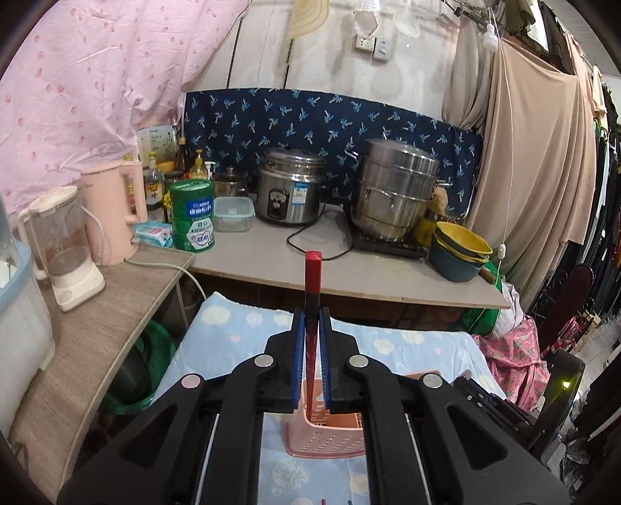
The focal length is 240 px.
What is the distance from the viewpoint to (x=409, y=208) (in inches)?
28.00

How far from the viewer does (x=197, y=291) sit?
0.756m

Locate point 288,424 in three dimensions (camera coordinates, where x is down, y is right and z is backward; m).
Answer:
(0.252, -0.033, -0.282)

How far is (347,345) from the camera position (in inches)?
3.64

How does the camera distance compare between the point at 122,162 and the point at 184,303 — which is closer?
the point at 122,162

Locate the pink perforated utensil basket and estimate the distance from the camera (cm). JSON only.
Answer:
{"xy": [330, 439], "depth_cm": 20.3}

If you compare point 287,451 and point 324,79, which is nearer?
point 287,451

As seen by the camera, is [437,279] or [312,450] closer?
[312,450]

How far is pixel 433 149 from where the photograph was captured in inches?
37.03

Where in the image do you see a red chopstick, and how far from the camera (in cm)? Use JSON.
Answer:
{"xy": [313, 272], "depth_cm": 10.8}

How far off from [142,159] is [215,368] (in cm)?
85.9

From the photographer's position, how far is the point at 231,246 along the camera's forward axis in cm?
68.0

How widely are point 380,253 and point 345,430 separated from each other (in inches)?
26.34

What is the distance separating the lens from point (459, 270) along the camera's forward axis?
0.681 meters

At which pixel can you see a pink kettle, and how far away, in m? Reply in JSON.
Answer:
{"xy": [113, 218], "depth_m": 0.412}

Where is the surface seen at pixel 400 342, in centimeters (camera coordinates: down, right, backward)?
(20.2, 20.1, -48.2)

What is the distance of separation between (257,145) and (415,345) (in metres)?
0.981

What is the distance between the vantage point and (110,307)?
0.344 meters

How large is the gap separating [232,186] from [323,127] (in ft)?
1.488

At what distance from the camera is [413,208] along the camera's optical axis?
718mm
